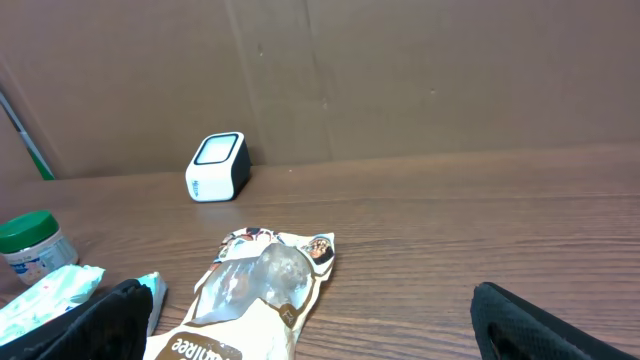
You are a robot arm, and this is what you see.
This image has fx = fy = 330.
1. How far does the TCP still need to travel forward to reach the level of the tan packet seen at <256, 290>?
~175 mm
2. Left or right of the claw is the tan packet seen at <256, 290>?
left
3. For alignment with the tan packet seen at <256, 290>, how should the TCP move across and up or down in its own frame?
left 62 mm, down 164 mm
